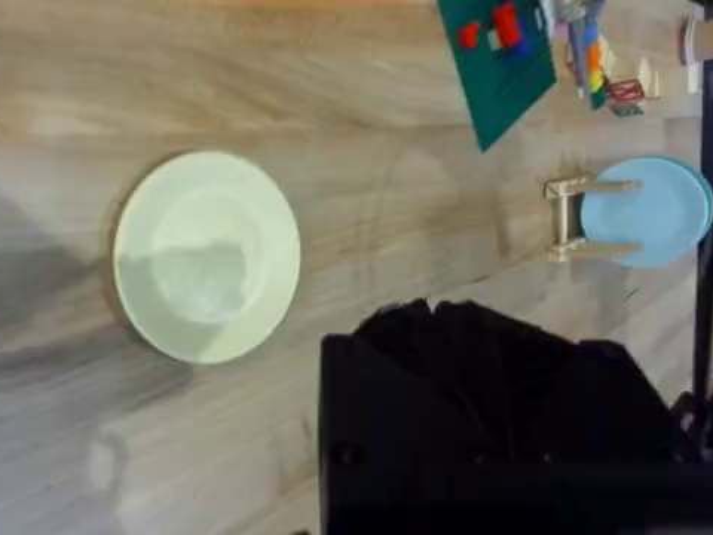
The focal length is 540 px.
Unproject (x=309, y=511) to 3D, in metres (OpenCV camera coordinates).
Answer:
(-0.032, 0.164, 0.361)

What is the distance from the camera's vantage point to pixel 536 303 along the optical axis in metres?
0.584

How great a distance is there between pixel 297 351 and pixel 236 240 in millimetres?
88

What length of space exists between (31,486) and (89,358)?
0.061m

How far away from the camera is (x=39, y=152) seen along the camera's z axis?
8.95 inches

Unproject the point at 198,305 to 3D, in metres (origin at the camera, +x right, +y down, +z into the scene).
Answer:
(-0.085, 0.020, 0.284)

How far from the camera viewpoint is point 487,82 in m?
0.486

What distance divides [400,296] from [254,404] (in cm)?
14.8

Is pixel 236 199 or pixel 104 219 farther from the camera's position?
pixel 236 199

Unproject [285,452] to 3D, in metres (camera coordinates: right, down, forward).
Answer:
(-0.045, 0.118, 0.342)

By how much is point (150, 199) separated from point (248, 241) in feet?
0.208

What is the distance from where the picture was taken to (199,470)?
11.59 inches

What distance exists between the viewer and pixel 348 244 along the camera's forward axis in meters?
0.372

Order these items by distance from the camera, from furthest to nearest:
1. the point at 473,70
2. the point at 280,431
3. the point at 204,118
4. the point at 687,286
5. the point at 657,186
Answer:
the point at 687,286, the point at 657,186, the point at 473,70, the point at 280,431, the point at 204,118

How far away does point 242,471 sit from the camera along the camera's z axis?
317 mm

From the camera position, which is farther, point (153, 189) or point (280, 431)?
point (280, 431)

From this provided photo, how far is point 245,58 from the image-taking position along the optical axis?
0.305 meters

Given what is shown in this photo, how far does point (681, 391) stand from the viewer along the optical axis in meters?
1.028

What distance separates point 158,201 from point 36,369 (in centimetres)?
9.6

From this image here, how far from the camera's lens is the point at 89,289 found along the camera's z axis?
24.5cm

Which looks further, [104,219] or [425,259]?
[425,259]

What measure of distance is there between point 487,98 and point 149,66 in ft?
1.040

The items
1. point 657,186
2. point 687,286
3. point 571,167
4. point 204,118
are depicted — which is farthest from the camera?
point 687,286
